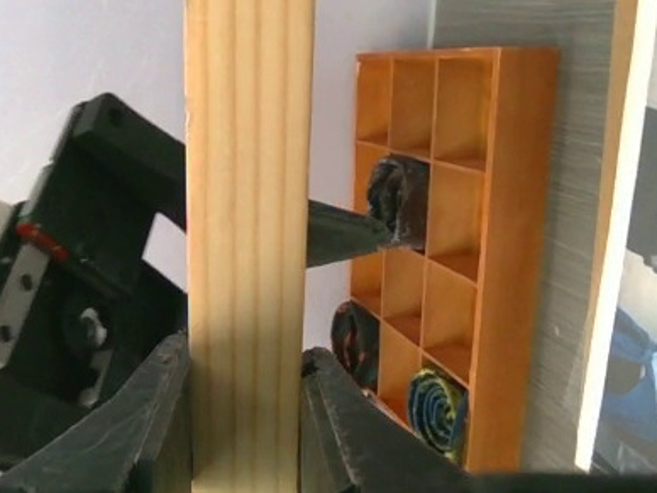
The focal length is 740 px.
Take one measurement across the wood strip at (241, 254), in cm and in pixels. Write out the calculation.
Actual span ≈ 1.9 cm
Opposite edges: (188, 254), (303, 254)
Span in the image = 303 - 188 = 115 px
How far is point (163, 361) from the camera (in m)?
0.124
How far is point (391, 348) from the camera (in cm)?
71.5
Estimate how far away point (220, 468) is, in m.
0.134
